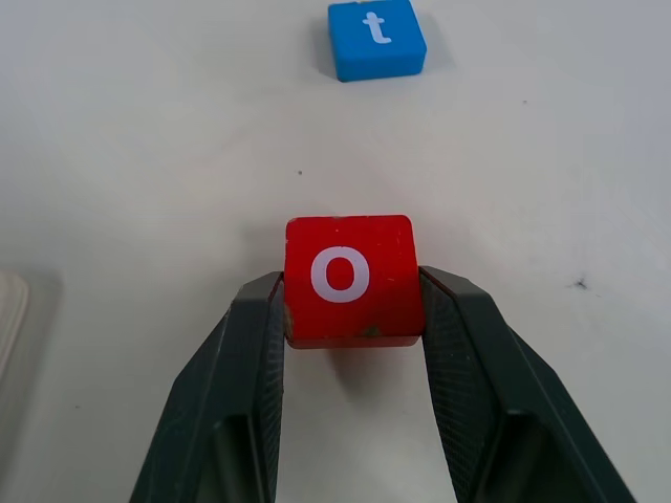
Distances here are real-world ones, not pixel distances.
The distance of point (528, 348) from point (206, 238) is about 9 cm.
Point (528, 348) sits 7 cm from the camera.
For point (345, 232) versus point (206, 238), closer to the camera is point (345, 232).
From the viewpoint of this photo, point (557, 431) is 6 cm away.
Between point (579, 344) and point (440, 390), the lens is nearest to point (440, 390).
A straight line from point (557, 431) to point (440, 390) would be 3 cm long.
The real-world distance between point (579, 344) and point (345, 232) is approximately 7 cm.
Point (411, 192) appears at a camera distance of 13 cm.
